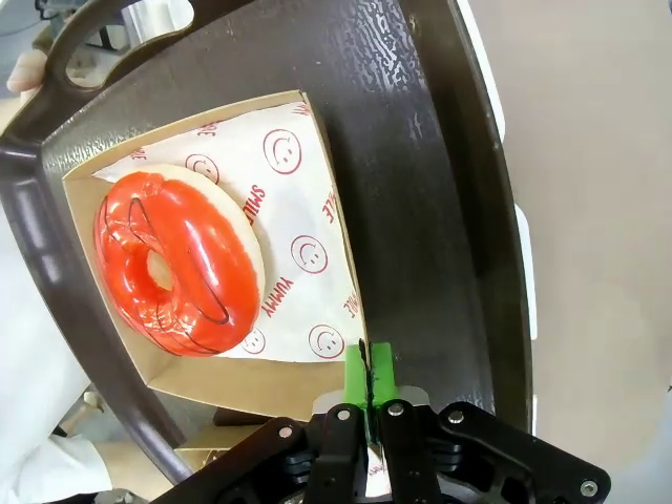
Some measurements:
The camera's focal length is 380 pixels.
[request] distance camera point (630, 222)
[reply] 33.8 centimeters.
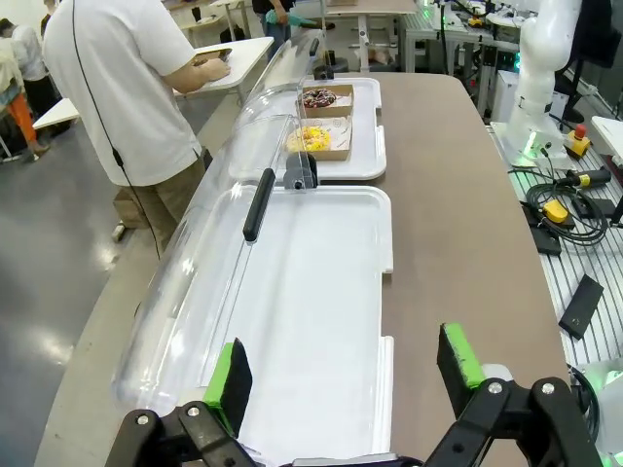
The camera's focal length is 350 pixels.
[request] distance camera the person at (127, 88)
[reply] 71.4 centimeters.
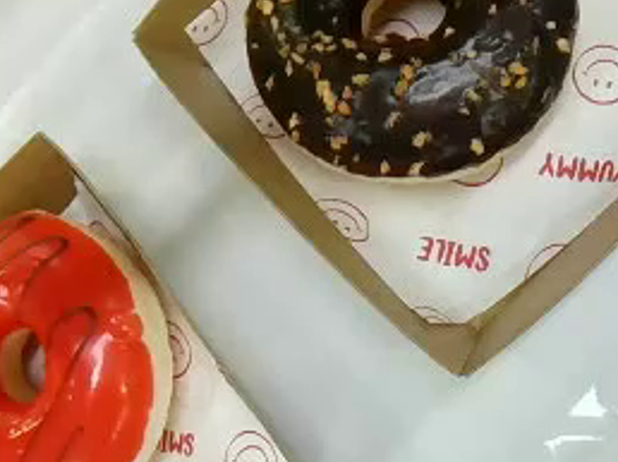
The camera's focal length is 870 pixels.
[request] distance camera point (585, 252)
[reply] 23.1 centimeters.
